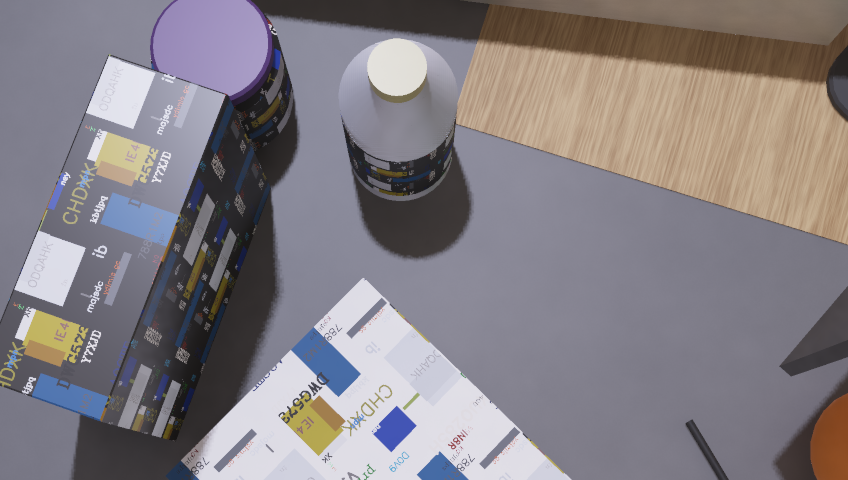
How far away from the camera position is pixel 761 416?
85.3 cm

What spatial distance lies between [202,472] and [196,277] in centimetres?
13.1

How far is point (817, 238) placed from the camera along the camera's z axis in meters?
0.874

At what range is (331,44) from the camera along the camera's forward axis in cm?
89.5

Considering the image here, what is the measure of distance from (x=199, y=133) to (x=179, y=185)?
27 mm

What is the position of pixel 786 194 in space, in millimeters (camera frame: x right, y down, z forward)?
(223, -28, 877)

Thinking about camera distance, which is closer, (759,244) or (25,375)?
(25,375)

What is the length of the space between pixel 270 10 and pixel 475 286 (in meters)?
0.218

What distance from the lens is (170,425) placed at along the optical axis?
0.814 m

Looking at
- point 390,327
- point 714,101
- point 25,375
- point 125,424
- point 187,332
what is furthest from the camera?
point 714,101

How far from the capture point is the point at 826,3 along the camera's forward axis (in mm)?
827

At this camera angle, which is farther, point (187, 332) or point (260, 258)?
point (260, 258)

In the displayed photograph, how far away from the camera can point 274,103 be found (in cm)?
82.4

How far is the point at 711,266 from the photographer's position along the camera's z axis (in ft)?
2.854

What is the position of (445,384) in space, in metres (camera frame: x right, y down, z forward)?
(0.012, 0.083, 0.823)

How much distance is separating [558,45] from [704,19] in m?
0.091

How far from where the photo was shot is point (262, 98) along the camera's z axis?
0.796 meters

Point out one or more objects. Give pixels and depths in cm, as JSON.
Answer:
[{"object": "bottle", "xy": [399, 118], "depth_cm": 73.9}]
